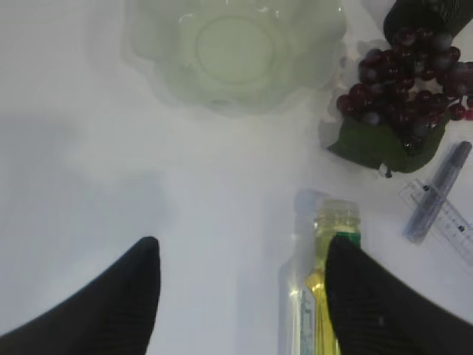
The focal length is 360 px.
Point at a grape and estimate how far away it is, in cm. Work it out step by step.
Position in the image: (442, 41)
Endpoints: (431, 42), (452, 42)
Size in pixels = 452 - 431 = 21 px
Physical size ≈ 2.1 cm
Depth = focal length · physical size / size in pixels = 360 · 2.1 / 21 = 36.0 cm
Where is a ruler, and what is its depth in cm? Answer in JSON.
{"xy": [455, 231], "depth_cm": 37.8}
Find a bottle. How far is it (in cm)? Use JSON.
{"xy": [337, 216], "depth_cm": 32.6}
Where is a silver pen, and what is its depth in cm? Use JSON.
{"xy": [429, 208], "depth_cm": 38.1}
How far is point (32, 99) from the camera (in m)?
0.385
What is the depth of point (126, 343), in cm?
9.0
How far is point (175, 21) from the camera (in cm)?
41.6
